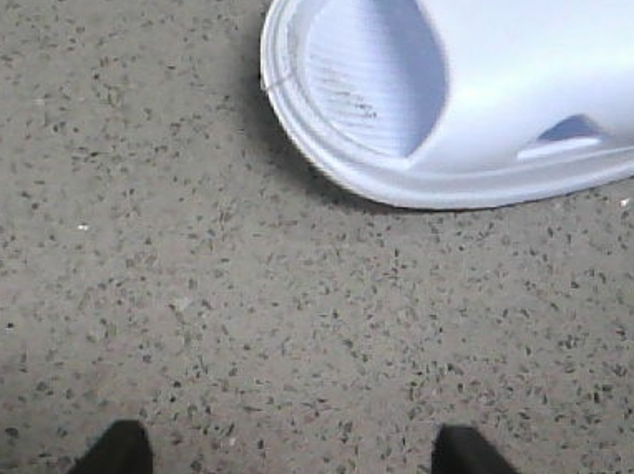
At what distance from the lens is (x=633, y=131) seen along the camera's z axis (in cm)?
26.4

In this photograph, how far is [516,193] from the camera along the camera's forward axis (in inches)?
10.71

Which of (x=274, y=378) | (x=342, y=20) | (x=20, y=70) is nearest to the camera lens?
(x=274, y=378)

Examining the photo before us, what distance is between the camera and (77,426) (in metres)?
0.209

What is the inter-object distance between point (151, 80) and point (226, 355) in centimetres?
9.5

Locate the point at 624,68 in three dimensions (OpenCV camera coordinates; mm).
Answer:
(91, -50, 247)

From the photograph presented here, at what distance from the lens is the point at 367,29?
27.5 centimetres

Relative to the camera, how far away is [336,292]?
0.249 m

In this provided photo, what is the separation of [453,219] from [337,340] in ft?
0.205

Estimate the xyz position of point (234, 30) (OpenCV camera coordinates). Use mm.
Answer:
(-28, -71, 284)

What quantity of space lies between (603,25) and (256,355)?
0.476 ft

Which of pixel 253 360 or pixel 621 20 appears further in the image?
pixel 621 20

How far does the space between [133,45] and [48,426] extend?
5.01 inches

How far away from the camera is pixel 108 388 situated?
0.707 ft

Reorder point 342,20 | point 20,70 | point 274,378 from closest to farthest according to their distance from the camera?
point 274,378, point 20,70, point 342,20

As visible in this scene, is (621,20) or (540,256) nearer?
(621,20)

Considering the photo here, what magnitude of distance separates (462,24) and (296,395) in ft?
0.399

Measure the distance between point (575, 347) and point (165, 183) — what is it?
5.51 inches

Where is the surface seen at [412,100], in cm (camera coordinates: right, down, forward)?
(3.0, -4.3, 25.8)

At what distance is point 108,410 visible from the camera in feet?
0.699

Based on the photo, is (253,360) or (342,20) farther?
(342,20)

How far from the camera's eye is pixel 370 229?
0.263 meters

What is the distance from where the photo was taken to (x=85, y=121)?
0.250 m
